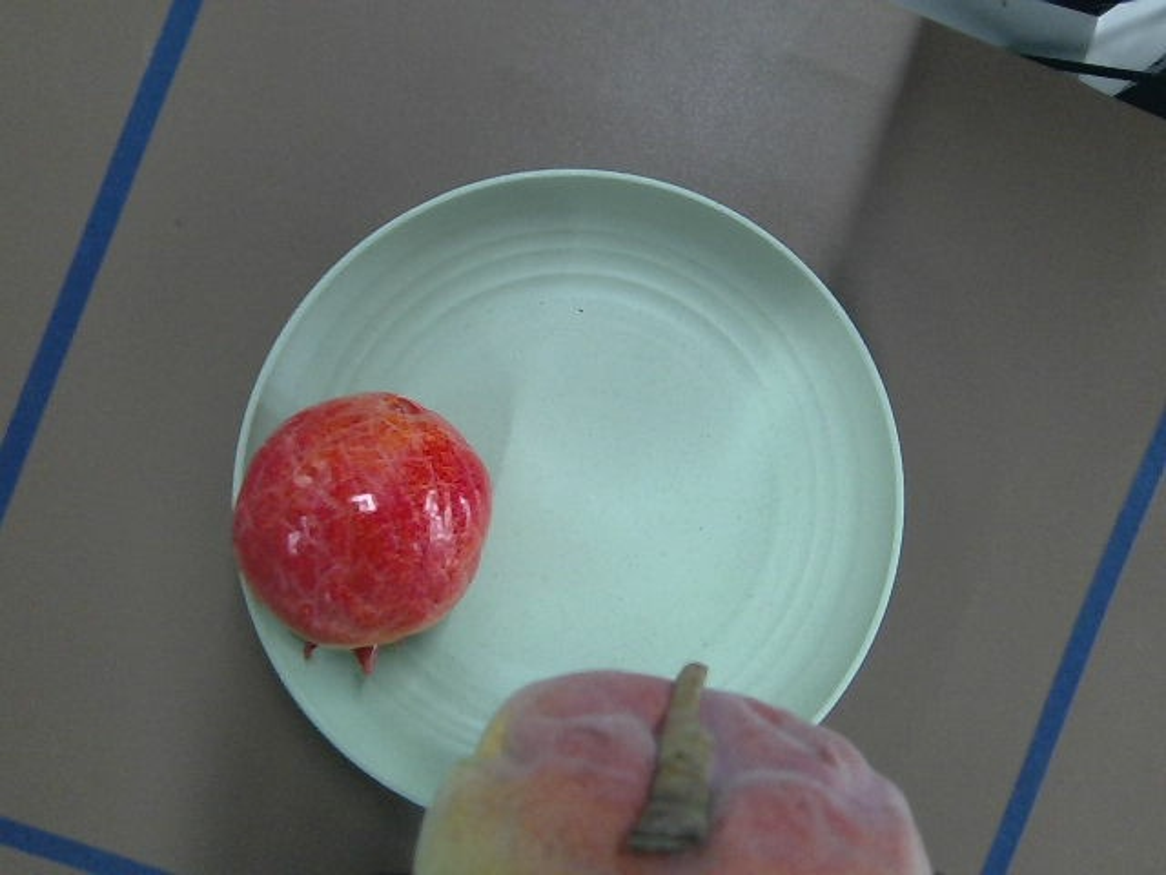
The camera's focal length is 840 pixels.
If this photo were converted to a disparity image with closer points shown lighter, which would be darker, the bumpy red-orange fruit near column 361, row 509 or the peach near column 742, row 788?

The bumpy red-orange fruit

If this image were mirrored left-to-right, would the bumpy red-orange fruit near column 361, row 509 then be to the right or left of the peach?

Right

Cropping away the upper part of the picture bit by bit, which of the bumpy red-orange fruit near column 361, row 509 or the peach is the last to remain?

The peach

If a detector's box slid from the peach onto the bumpy red-orange fruit near column 361, row 509 by mistake, did it slide right or left?

Left

Assuming identical actual sizes, which would cover fewer pixels: the peach or the bumpy red-orange fruit near column 361, row 509?

The bumpy red-orange fruit

